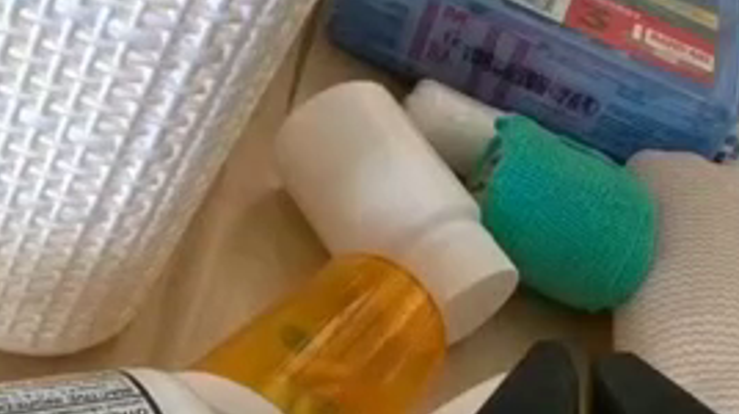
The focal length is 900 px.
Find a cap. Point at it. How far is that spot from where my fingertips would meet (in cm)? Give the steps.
Where the fingertips would meet: pixel (584, 383), depth ≈ 11.0 cm
Cap: pixel (459, 266), depth ≈ 25.3 cm
Forward = object depth - fingertip depth = 25.3 - 11.0 = 14.3 cm
Right of the fingertips ≈ -2.2 cm
Down from the fingertips ≈ -0.8 cm
Distance = sqrt(forward^2 + right^2 + down^2) = sqrt(14.3^2 + (-2.2)^2 + (-0.8)^2) = 14.5 cm
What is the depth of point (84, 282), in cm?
18.8
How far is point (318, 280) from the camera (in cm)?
22.9
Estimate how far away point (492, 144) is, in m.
0.303
